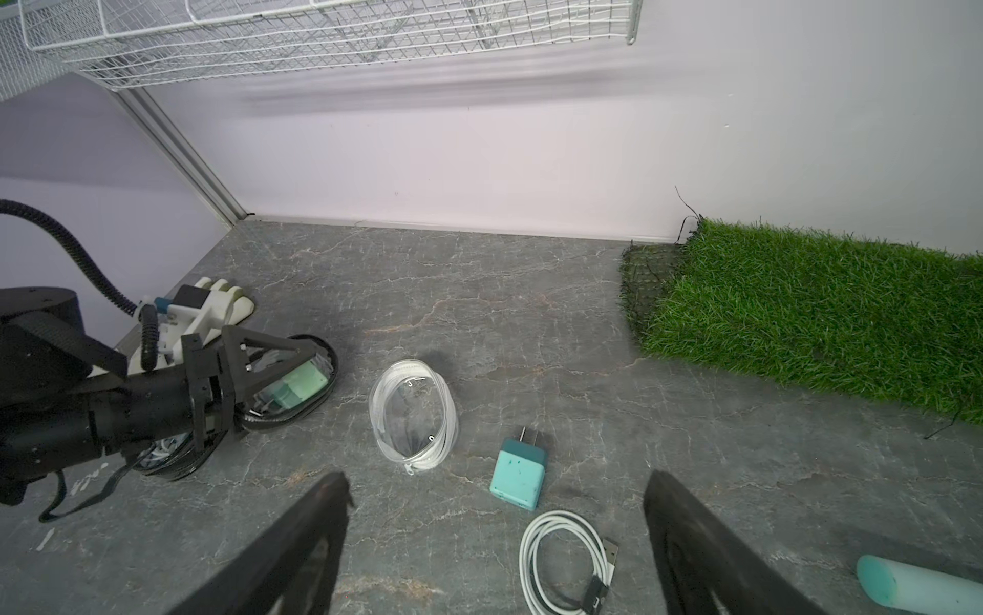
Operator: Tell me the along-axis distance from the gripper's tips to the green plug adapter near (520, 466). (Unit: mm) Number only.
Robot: 148
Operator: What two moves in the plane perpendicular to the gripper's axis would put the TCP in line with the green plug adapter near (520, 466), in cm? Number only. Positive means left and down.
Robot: [-2.2, 17.0]
